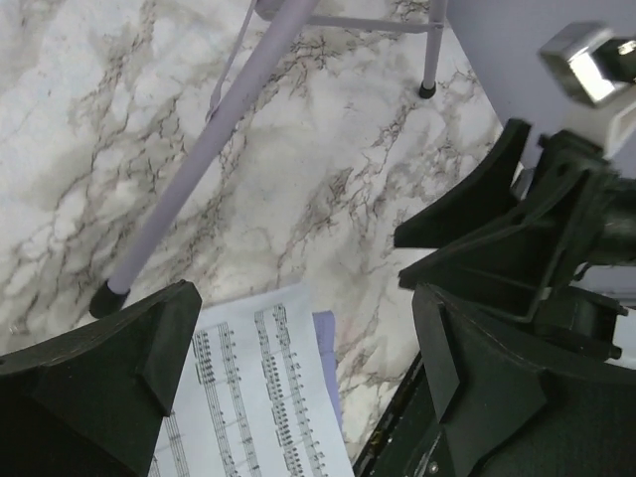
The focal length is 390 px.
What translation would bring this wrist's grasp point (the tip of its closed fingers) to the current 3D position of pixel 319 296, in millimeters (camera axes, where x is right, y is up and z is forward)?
(5, -32, 223)

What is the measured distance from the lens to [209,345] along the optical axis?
30.2 centimetres

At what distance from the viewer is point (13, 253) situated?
24.0 cm

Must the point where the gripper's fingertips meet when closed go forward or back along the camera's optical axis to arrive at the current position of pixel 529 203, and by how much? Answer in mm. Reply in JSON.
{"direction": "forward", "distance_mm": 66}

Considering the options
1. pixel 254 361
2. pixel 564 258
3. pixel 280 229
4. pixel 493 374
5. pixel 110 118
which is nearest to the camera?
pixel 493 374

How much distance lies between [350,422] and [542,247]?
25.5 centimetres

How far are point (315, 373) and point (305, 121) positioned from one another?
239 mm

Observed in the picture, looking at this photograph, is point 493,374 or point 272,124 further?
point 272,124

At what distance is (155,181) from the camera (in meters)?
0.294

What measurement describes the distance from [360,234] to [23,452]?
35.7 cm

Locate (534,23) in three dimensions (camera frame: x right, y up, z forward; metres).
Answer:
(0.282, 0.292, 0.511)

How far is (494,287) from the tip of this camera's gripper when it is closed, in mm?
145

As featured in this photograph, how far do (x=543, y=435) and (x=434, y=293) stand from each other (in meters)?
0.067

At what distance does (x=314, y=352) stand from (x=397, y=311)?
0.390 ft

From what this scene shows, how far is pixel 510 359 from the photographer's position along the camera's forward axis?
0.078 m

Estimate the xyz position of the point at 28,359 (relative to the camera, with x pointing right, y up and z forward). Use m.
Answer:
(-0.057, -0.023, 0.075)

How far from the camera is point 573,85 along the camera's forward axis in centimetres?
22.1

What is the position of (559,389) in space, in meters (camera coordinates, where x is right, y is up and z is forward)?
(0.038, -0.023, 0.061)

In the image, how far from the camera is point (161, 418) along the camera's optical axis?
0.121 meters

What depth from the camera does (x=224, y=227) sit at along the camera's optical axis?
32.3 centimetres

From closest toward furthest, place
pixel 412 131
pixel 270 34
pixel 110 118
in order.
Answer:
pixel 270 34 < pixel 110 118 < pixel 412 131

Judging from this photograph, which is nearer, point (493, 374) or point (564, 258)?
point (493, 374)

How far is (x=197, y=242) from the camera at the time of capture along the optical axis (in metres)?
0.309

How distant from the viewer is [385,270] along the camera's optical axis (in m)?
0.424

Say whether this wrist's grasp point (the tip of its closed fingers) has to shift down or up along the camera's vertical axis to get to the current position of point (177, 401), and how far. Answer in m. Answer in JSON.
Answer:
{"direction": "down", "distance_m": 0.099}

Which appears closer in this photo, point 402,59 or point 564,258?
point 564,258

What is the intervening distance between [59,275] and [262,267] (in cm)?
14.9
